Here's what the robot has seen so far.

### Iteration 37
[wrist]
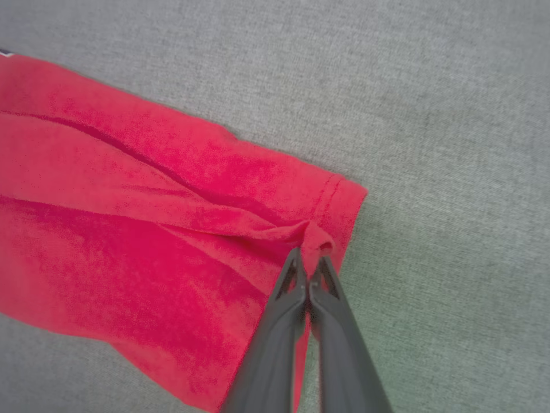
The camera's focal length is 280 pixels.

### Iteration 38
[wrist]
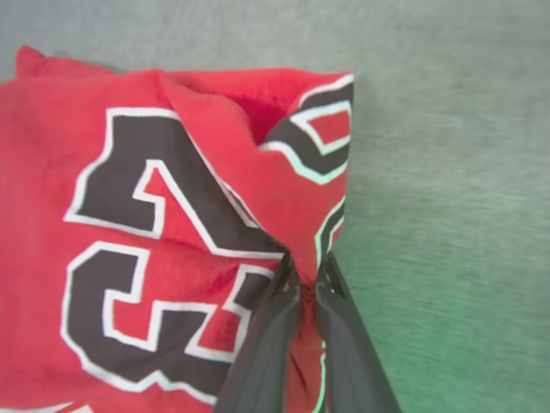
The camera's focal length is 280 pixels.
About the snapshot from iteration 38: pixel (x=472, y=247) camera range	4 inches
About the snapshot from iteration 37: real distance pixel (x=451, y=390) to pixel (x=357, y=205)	4 inches
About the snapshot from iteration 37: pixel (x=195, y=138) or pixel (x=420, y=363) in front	Pixel (x=420, y=363)
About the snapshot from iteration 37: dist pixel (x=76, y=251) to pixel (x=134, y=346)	2 inches
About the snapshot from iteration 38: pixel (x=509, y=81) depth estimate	4 inches
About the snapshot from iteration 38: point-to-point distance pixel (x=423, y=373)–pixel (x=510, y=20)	5 inches
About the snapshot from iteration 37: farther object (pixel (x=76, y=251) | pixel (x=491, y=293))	Pixel (x=76, y=251)
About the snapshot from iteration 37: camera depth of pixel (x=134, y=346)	6 inches
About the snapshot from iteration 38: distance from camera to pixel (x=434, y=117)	4 inches
